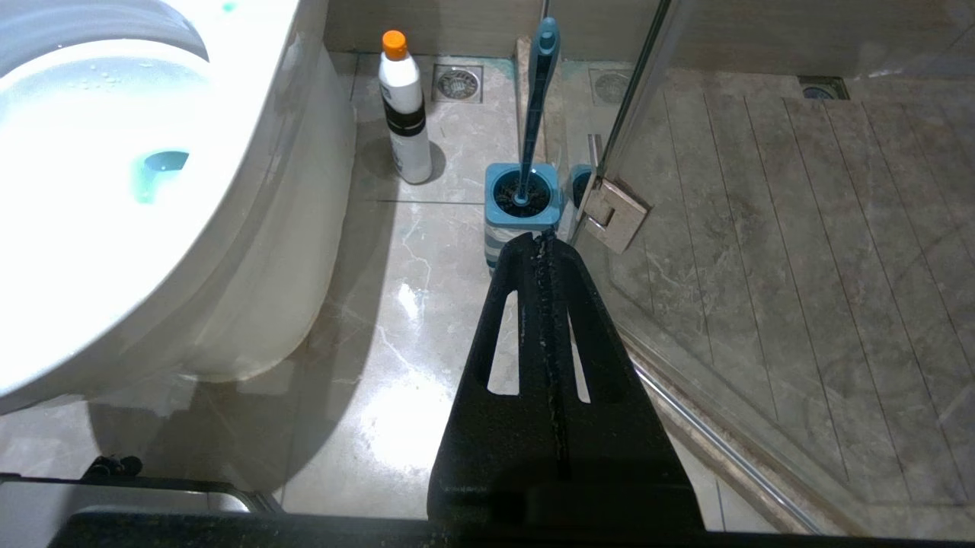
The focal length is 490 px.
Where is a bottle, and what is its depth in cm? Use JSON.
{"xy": [401, 90], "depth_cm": 66.0}
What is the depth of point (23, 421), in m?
0.65
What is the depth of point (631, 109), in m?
0.38
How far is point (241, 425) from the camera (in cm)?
66.4
